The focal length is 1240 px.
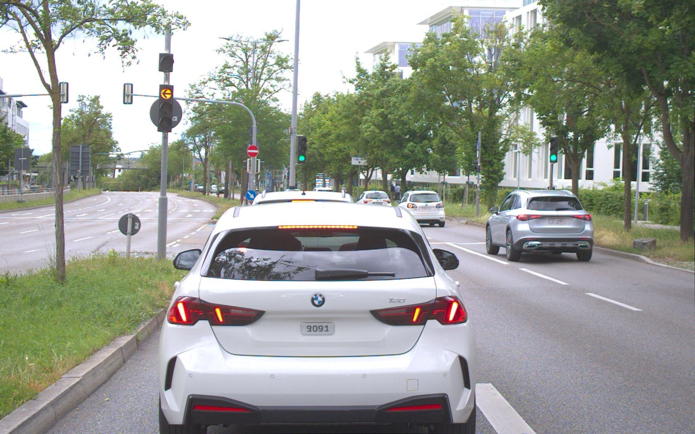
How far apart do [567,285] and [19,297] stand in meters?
10.2

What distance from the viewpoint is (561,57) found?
38.9 m

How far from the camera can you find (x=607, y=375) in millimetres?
10815

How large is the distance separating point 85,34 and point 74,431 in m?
8.71

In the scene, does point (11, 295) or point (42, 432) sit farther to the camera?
point (11, 295)

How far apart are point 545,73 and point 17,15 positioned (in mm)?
25781

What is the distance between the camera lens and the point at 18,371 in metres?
8.79

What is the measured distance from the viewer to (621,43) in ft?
107

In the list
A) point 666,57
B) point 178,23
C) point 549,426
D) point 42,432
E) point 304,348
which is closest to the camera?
point 304,348

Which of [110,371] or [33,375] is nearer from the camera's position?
[33,375]

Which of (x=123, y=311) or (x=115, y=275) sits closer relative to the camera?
(x=123, y=311)

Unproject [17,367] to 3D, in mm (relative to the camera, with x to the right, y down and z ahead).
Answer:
(-2467, 1159, 9329)

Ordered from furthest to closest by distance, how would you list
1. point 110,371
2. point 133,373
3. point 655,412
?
point 133,373 > point 110,371 > point 655,412

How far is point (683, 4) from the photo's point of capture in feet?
64.0

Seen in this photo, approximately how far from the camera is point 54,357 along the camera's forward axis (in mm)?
9880

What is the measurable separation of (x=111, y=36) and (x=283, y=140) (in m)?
48.9

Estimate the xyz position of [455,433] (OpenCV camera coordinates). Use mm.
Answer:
(596, 1180, 6663)

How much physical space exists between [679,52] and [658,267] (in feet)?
25.4

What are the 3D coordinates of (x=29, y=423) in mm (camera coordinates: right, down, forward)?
(-1918, 1275, 7545)

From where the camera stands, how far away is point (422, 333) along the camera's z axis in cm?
657

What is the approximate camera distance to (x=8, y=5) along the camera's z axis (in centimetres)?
1467

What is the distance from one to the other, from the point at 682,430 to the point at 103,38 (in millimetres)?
9375

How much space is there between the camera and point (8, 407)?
789cm
